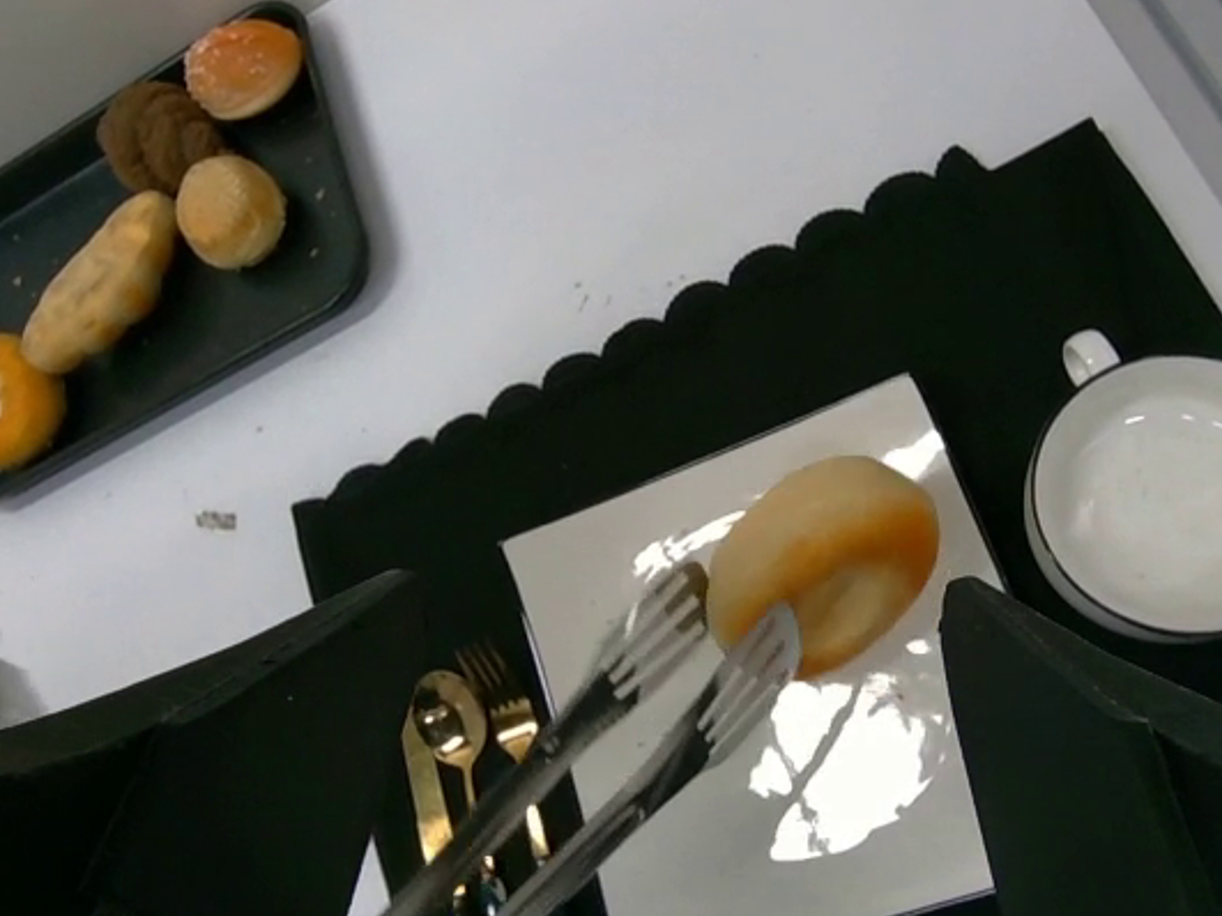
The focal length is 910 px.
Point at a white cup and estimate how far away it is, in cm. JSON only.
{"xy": [1186, 486], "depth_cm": 35.5}
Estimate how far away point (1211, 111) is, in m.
0.408
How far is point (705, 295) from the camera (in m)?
0.462
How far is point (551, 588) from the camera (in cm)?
43.5
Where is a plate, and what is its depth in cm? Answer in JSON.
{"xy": [834, 827], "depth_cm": 38.0}
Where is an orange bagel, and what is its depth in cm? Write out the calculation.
Position in the image: (10, 406)
Edges: (10, 334), (10, 468)
Span in pixels = 468 − 334 = 134 px
Real span ≈ 8.5 cm
Distance from the camera = focal length × real span ÷ span in pixels = 910 × 8.5 ÷ 134 = 57.7 cm
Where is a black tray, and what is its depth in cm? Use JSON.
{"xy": [26, 217], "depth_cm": 64.2}
